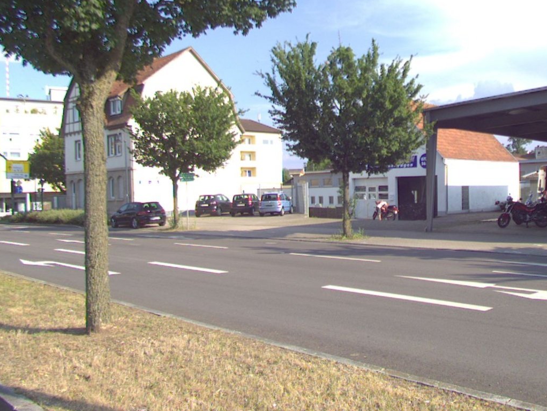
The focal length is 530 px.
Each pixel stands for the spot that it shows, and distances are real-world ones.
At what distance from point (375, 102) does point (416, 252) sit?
5.58 meters

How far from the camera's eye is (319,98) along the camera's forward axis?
19320mm

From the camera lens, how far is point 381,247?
16.9 m

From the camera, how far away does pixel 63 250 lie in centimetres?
1872

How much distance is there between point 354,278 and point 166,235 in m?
17.6

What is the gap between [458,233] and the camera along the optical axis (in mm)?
20088

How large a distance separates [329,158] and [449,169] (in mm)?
14751

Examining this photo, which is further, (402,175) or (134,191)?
(134,191)

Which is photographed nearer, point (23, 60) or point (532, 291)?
point (23, 60)

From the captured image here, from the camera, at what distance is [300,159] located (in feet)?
69.3

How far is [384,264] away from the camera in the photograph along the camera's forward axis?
12.1 meters

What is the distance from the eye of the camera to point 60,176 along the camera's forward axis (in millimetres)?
52542

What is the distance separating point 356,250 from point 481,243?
161 inches

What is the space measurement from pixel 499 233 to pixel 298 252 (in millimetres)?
8422

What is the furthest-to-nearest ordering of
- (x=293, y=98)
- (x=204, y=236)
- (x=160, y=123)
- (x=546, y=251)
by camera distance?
1. (x=160, y=123)
2. (x=204, y=236)
3. (x=293, y=98)
4. (x=546, y=251)

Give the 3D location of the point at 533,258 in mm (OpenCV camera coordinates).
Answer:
(6412, 1271, 12452)

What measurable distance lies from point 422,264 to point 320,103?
10457 millimetres

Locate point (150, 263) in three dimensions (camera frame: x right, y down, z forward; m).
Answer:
(-2.94, 1.38, 13.68)

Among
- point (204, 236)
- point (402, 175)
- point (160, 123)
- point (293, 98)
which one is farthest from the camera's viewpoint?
point (402, 175)

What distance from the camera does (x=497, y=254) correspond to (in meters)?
13.8

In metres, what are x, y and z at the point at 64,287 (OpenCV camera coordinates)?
(-3.26, 1.26, 9.05)

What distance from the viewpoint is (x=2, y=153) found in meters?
73.0

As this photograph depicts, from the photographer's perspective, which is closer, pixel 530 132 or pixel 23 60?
pixel 23 60
